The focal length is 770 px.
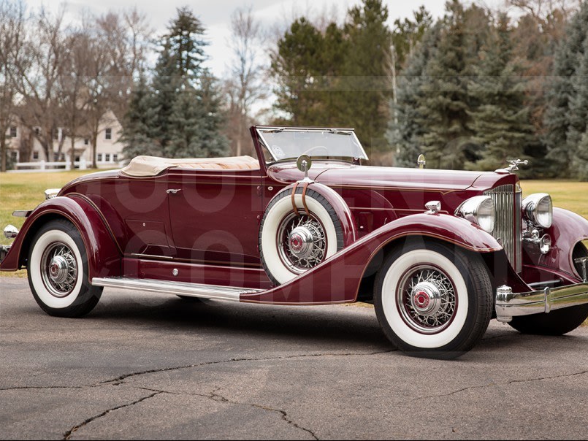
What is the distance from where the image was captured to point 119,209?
7548 millimetres

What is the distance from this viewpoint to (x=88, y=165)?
4786 centimetres

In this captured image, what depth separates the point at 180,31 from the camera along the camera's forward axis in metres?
42.0

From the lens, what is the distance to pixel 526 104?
38.8 m

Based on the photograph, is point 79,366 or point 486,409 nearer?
point 486,409

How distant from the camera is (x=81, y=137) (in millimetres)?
52051

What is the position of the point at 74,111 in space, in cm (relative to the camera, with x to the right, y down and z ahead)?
(-1284, -638, 4537)

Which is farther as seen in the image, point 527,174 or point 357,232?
point 527,174

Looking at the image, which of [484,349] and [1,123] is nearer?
[484,349]

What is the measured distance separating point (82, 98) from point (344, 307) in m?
42.0

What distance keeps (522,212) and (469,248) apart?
4.90ft

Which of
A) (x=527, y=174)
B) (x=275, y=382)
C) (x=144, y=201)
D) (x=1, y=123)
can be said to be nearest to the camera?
(x=275, y=382)

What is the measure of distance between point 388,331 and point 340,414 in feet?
5.50

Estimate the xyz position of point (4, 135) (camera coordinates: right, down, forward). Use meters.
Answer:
(-16.80, -4.94, 45.20)

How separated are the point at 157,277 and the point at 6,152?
4336cm

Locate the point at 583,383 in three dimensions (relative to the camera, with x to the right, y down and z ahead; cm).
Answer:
(178, 100, 471)

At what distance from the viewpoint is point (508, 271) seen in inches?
227

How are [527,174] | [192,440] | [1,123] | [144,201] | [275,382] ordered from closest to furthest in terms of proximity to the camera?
[192,440] < [275,382] < [144,201] < [527,174] < [1,123]

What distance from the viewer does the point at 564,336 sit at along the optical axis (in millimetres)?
6583

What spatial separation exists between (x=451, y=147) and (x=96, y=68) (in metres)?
20.9

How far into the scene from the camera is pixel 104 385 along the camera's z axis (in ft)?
15.1

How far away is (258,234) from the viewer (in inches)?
256

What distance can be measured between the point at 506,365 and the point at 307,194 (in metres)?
2.02
